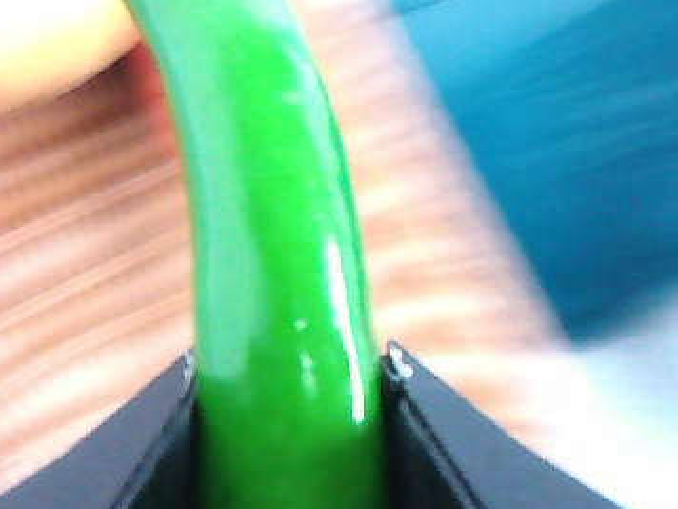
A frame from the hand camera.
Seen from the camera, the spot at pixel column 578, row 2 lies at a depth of 40 cm.
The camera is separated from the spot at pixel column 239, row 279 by 11 cm.
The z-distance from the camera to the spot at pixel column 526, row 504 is 9 cm.
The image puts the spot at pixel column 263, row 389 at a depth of 11 cm.
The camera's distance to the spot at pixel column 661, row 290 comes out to 37 cm.
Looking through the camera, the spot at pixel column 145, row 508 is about 10 cm away.
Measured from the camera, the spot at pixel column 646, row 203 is 38 cm away.
